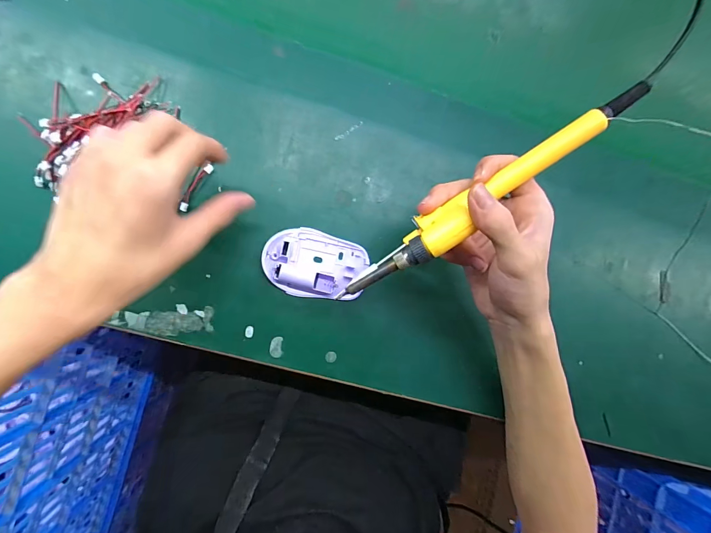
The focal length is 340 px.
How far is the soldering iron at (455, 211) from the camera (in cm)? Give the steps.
Opposite edges: (335, 298), (651, 85)
Actual size across the view ~ 26.6 cm
Size in the image = sqrt((651 - 335)**2 + (298 - 85)**2) = 381 px
Distance = focal length * actual size / size in the image = 340 * 26.6 / 381 = 23.7 cm
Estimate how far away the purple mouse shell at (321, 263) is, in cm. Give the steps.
Opposite edges: (264, 244), (359, 276)
Actual size across the view ~ 9.3 cm
Size in the image = sqrt((359 - 264)**2 + (276 - 244)**2) = 100 px
Distance = focal length * actual size / size in the image = 340 * 9.3 / 100 = 31.6 cm
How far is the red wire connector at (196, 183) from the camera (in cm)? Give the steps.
Opposite edges: (210, 163), (179, 212)
Actual size across the view ~ 5.3 cm
Size in the image = sqrt((210 - 179)**2 + (212 - 163)**2) = 58 px
Distance = focal length * actual size / size in the image = 340 * 5.3 / 58 = 31.1 cm
